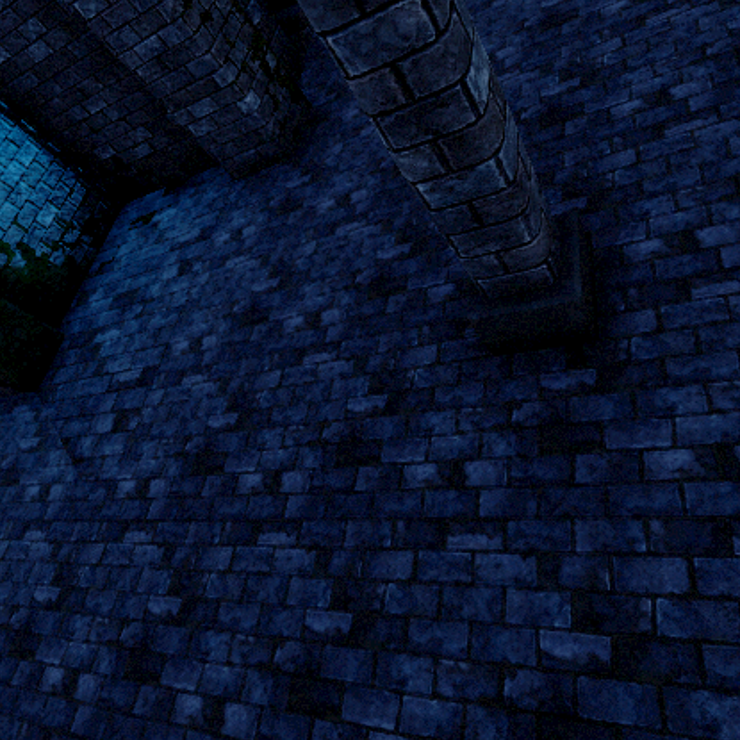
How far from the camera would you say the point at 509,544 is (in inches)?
129

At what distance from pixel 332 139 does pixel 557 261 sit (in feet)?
13.7

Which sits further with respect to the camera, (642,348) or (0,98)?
(0,98)

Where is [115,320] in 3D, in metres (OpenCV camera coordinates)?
(-3.12, -0.63, 7.14)

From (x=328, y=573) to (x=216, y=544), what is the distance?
1.09 meters

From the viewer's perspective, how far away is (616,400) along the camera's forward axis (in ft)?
10.9

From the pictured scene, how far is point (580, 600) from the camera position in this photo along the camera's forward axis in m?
2.94

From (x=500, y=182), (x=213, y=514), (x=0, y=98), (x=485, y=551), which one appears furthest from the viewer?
(x=0, y=98)

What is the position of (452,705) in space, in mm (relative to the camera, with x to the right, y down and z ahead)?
(432, 1728, 3030)

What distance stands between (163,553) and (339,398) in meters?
1.87

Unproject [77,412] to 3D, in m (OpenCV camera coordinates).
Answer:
(-3.21, 0.46, 6.48)

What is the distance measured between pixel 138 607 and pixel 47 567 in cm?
140

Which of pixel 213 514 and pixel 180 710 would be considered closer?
pixel 180 710

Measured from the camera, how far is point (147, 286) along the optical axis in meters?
7.16

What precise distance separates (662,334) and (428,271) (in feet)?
6.32

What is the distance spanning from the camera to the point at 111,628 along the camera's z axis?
457cm

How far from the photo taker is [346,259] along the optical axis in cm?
533

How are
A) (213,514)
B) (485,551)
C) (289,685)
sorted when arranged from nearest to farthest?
1. (485,551)
2. (289,685)
3. (213,514)

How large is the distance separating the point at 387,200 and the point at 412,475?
9.39 ft

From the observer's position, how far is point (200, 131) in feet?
22.1

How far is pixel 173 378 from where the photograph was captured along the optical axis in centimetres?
582

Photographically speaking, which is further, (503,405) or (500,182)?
(503,405)

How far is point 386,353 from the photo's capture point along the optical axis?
14.7 ft
